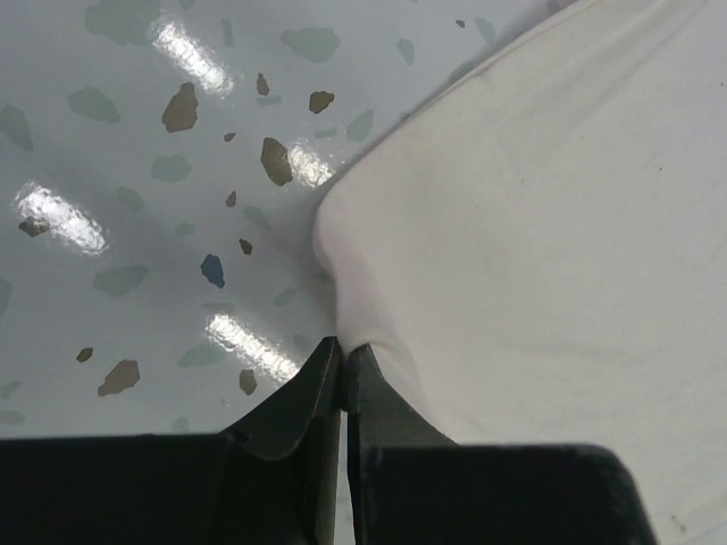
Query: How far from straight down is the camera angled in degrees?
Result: About 24 degrees
